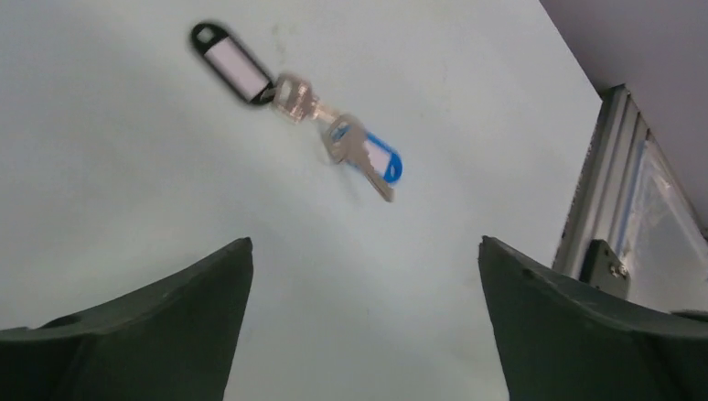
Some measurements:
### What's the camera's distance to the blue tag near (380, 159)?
Approx. 23.6 cm.

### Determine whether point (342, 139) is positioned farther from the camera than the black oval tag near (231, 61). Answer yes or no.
Yes.

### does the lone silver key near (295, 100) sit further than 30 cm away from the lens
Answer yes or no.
No.

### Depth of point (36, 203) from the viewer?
Approx. 14.8 cm.

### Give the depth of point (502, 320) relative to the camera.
Approx. 12.2 cm.

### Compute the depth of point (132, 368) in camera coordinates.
Approx. 7.6 cm.

